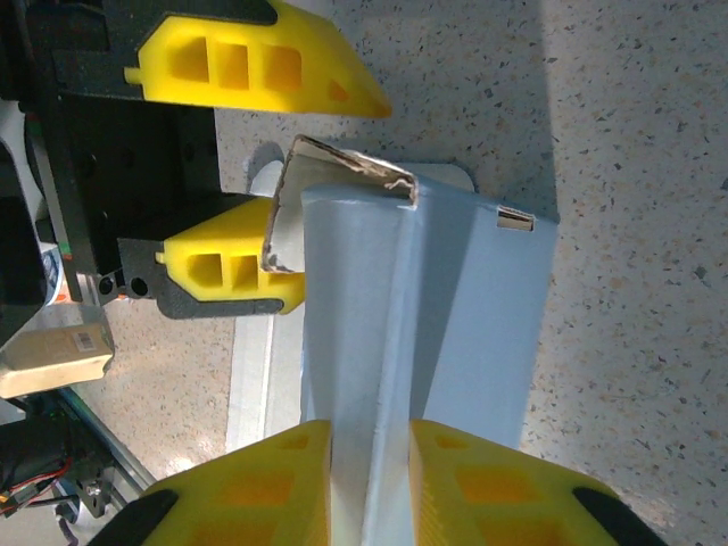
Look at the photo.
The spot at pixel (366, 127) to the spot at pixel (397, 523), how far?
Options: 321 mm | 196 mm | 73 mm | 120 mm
196 mm
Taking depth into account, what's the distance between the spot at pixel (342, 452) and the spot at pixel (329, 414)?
8 mm
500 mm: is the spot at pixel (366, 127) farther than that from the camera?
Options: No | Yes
No
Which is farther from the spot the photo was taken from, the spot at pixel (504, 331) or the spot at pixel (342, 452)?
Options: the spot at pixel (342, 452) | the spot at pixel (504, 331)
the spot at pixel (504, 331)
